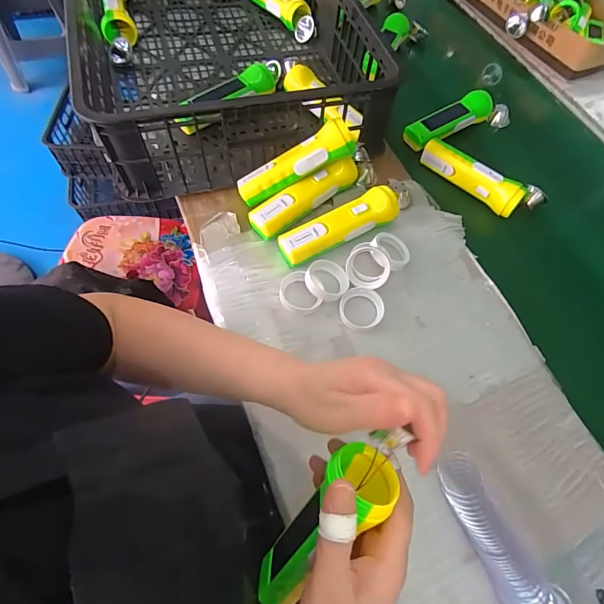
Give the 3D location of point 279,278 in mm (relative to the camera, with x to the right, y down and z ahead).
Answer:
(-25, -31, 474)

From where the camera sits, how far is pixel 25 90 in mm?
1232

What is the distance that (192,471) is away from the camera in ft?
0.867

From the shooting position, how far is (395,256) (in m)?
0.480

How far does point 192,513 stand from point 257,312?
23.4 cm

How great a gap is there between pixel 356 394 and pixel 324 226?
263 millimetres

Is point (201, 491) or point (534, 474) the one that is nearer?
point (201, 491)

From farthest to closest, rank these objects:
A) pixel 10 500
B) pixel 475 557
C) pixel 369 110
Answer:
pixel 369 110, pixel 475 557, pixel 10 500

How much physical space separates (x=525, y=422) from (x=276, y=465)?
267 millimetres

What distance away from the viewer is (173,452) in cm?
25.5

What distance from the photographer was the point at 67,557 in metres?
0.186

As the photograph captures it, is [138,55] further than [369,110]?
Yes

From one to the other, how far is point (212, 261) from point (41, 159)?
50.00 inches

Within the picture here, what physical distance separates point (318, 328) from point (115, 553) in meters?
0.289

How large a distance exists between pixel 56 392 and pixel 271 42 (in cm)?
65.5

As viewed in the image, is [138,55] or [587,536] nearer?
[587,536]

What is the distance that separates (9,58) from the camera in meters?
1.099

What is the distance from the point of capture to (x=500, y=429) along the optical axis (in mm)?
411

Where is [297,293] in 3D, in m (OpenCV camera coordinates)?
(-0.003, -0.012, 0.474)

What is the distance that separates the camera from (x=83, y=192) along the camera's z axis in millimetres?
1172

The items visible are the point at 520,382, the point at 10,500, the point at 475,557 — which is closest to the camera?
the point at 10,500

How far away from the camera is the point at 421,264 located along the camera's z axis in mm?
498

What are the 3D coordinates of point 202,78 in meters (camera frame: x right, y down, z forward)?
(-0.152, -0.351, 0.600)
